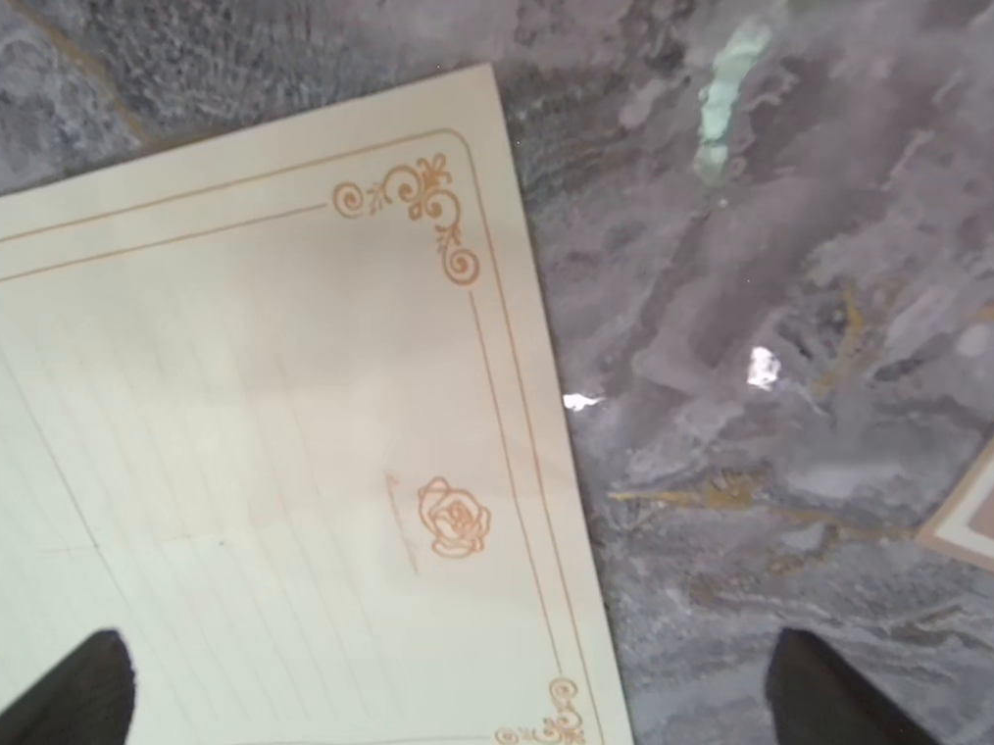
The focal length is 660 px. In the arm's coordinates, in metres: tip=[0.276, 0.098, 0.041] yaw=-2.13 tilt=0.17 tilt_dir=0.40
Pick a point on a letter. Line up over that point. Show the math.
Letter: pixel (132, 451)
Going straight down, the gripper lands at: (473, 508)
Error right in the image ~ -0.070 m
Error up in the image ~ 0.005 m
Image right, in the arm's axes = (cos(yaw), sin(yaw)) = (cos(-2.13), sin(-2.13)) = (-0.531, -0.848)
Image up, in the arm's axes = (-sin(yaw), cos(yaw)) = (0.848, -0.531)
Move = error right * image right + error up * image up = -0.070 * (-0.531, -0.848) + 0.005 * (0.848, -0.531) = (0.041, 0.057) m
New position = tip + move = (0.276, 0.098) + (0.041, 0.057) = (0.317, 0.155) m
Distance to move = sqrt(0.041**2 + 0.057**2) = 0.070 m
Lined up to begin with (within 0.02 m)? 0.070 >= 0.02, so no
